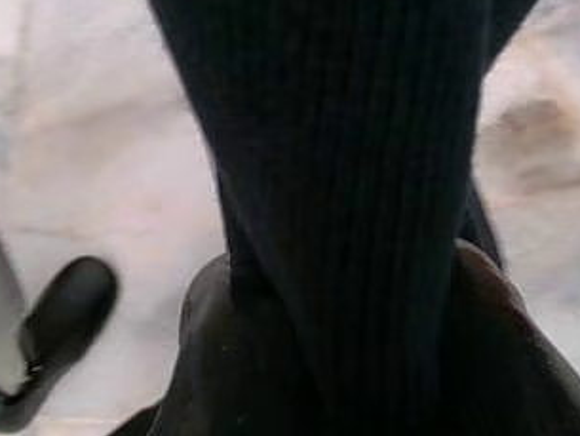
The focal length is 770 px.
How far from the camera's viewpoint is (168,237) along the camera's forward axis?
736 millimetres

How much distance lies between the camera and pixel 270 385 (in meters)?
0.060

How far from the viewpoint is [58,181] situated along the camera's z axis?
29.58 inches

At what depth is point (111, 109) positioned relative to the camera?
76.5cm

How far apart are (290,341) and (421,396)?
0.011 meters

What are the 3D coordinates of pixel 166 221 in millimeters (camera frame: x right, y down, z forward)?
(-119, 4, 740)

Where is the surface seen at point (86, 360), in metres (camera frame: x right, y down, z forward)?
(-0.192, 0.135, 0.714)

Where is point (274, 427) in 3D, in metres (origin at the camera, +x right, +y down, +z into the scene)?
(-0.001, 0.016, 0.057)

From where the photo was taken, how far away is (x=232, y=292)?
70 millimetres

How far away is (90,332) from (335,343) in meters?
0.663

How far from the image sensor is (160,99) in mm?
765

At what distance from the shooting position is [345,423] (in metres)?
0.063

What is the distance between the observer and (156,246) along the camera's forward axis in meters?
0.734

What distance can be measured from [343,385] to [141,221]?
69.3 centimetres

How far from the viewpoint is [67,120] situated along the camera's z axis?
764 mm

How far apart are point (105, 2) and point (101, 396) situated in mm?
398
